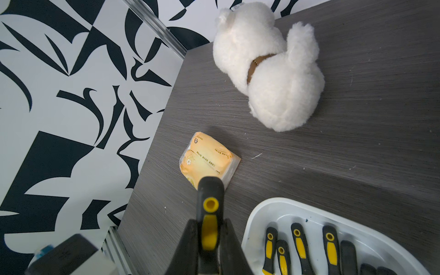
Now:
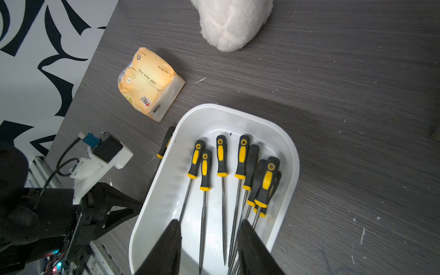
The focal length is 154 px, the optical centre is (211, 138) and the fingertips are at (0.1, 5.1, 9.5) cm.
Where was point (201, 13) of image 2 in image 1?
[255, 106]
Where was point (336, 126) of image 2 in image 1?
out of view
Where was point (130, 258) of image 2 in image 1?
out of view
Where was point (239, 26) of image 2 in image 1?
[298, 115]
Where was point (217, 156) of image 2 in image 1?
[295, 250]
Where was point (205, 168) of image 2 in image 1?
[285, 266]
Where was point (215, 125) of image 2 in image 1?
[286, 211]
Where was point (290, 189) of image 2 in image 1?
out of view
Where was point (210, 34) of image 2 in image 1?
[266, 122]
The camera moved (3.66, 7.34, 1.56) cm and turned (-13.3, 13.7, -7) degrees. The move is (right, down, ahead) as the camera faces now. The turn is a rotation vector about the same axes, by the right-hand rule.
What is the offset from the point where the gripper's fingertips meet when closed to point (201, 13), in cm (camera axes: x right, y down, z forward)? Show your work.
Same point in image 1: (255, 106)
Lens distortion: small, but non-square pixels can throw off triangulation
Estimated depth ≈ 22.6 cm
Right of the camera ≈ -1.5 cm
Down from the camera ≈ -17.2 cm
Offset = (right, down, depth) − fingertips = (-1.5, -17.2, 22.6) − (0.1, 5.1, 9.5) = (-1.6, -22.3, 13.1) cm
Would closing now pinch that exact spot? no
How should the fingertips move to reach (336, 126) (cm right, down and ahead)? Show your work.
Same point in image 1: out of view, so can't triangulate
Estimated depth ≈ 20.2 cm
Right of the camera = (x − centre x) × depth / focal length = (336 − 211) × 20.2 / 154 = 16.4 cm
Down from the camera = (y − centre y) × depth / focal length = (126 − 138) × 20.2 / 154 = -1.6 cm
Offset = (right, down, depth) − fingertips = (16.4, -1.6, 20.2) − (0.1, 5.1, 9.5) = (16.3, -6.7, 10.7) cm
Would closing now pinch that exact spot? no
